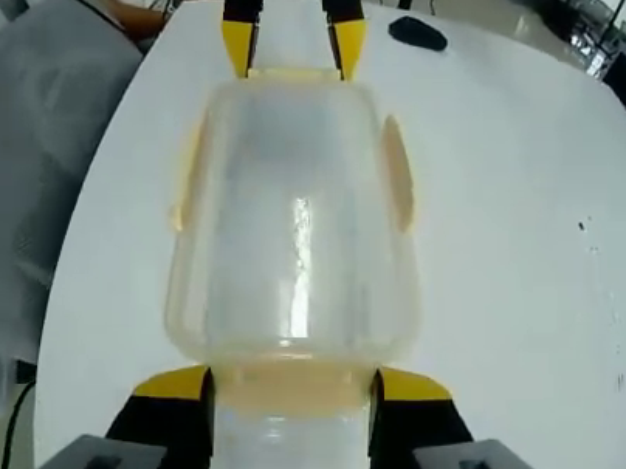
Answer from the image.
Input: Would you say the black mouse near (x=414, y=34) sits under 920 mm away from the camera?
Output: yes
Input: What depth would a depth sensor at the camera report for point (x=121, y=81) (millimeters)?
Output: 355
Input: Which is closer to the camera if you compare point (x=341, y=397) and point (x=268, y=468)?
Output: point (x=341, y=397)
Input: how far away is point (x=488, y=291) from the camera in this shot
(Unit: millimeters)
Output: 270
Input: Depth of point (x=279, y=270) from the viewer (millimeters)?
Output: 200
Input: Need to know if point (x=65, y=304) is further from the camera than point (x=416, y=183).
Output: no
